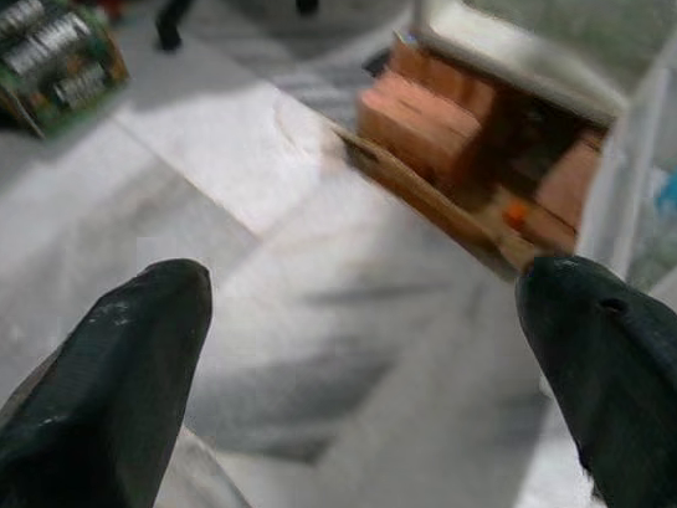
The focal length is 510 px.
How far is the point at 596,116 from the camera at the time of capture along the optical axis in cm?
74.1

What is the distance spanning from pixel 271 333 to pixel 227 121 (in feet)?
1.564

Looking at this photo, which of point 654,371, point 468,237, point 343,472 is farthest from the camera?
point 468,237

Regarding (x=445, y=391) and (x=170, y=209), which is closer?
(x=445, y=391)

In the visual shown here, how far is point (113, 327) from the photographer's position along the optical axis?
68 millimetres

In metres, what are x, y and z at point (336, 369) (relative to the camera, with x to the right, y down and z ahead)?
(-0.004, 0.179, 0.782)

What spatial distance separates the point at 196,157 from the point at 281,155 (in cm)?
16.8

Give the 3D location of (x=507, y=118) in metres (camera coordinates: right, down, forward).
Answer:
(0.310, -0.249, 0.925)

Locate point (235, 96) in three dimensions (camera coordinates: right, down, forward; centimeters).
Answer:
(-22.0, -33.5, 107.2)

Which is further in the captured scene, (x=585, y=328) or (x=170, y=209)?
(x=170, y=209)

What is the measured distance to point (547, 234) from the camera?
78.2 cm

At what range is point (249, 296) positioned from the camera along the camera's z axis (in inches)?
33.28

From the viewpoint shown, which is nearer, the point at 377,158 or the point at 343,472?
the point at 343,472

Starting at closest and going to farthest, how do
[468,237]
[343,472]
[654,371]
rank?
[654,371] → [343,472] → [468,237]

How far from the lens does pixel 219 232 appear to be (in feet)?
2.976

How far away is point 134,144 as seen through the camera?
1020mm

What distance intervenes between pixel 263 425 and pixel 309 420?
6.8cm

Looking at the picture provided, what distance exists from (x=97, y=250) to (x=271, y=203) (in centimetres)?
32.3

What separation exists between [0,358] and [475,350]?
0.768m

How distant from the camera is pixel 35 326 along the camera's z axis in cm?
84.1

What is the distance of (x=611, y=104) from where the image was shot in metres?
0.717

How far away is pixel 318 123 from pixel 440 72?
0.272 metres

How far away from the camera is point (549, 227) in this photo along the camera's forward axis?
0.778 meters
